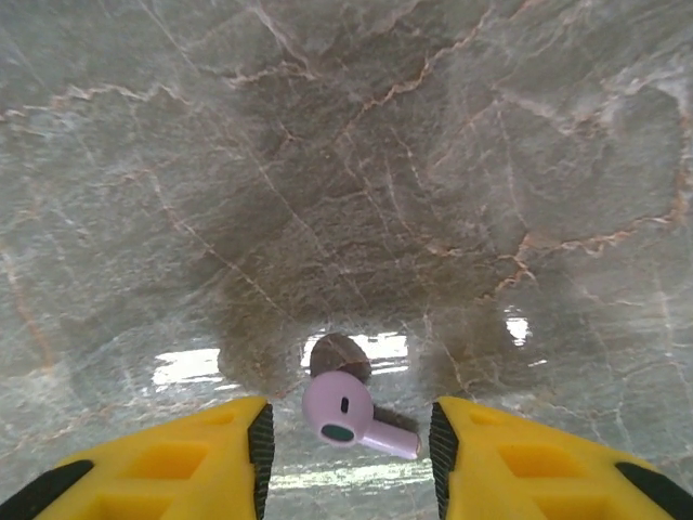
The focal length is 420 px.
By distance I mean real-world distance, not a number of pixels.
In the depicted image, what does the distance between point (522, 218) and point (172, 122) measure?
69mm

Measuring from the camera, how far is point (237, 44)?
0.236ft

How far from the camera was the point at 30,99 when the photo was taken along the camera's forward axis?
0.249 ft

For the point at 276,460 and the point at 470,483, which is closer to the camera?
the point at 470,483

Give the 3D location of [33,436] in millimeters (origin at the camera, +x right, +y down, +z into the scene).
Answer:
(-80, 45, 106)

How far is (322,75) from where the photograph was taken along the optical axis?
0.242ft

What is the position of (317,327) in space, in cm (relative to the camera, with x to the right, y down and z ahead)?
(-0.7, 1.6, 9.3)

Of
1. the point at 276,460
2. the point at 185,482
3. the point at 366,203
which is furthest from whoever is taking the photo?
the point at 276,460

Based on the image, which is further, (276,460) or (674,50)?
(276,460)

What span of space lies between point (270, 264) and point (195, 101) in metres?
0.034

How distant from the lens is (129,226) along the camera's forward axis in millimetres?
85

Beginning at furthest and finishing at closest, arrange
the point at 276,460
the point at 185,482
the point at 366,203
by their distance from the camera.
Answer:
the point at 276,460 → the point at 366,203 → the point at 185,482

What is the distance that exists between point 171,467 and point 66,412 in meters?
0.051

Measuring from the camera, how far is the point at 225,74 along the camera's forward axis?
74 millimetres

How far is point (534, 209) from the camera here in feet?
0.268

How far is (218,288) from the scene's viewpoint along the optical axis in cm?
9.0

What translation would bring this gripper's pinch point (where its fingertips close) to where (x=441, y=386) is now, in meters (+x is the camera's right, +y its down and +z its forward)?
(0.021, -0.005, 0.005)

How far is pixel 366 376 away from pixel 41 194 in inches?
3.04

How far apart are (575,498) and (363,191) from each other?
5.9cm

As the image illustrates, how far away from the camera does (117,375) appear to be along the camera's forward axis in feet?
0.323

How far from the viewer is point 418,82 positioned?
74 mm

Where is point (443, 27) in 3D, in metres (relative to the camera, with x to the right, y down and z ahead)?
(0.016, -0.038, 0.070)

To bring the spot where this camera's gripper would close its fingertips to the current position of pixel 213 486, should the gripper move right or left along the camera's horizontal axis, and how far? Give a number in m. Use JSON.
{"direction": "left", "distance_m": 0.019}

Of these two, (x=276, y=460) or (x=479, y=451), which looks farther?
(x=276, y=460)

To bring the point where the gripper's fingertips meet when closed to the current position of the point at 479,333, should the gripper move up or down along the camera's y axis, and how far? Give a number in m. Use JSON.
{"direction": "up", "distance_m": 0.018}

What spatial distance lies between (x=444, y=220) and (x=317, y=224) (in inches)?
0.98

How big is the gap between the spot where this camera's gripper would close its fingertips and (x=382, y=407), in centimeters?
1.0
